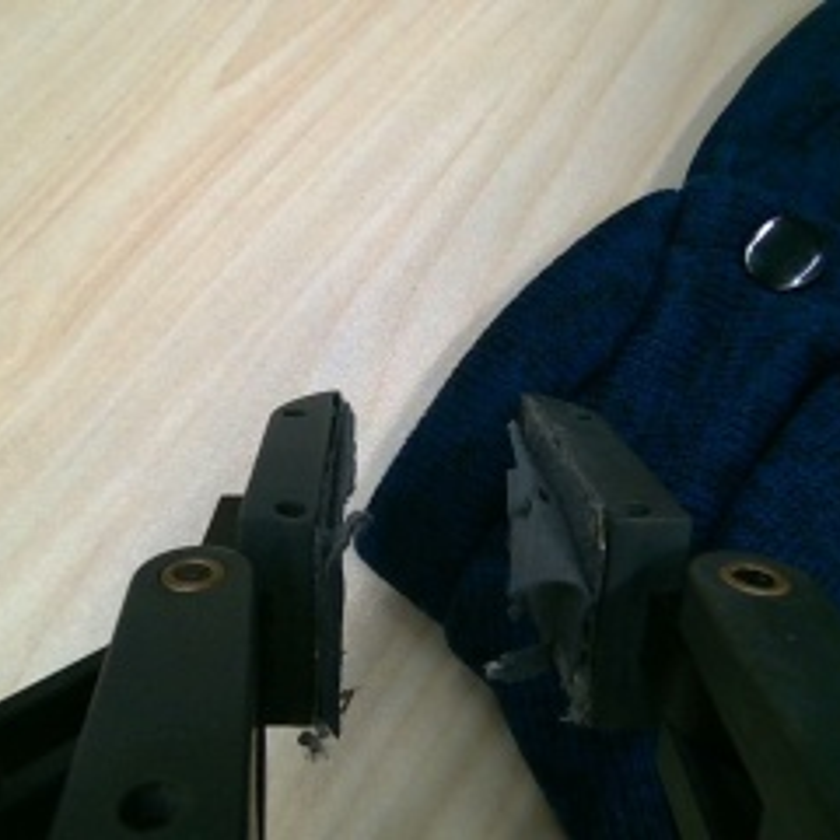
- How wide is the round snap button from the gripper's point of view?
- Roughly 1.2 centimeters
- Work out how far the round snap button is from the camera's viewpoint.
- Roughly 13.6 centimeters
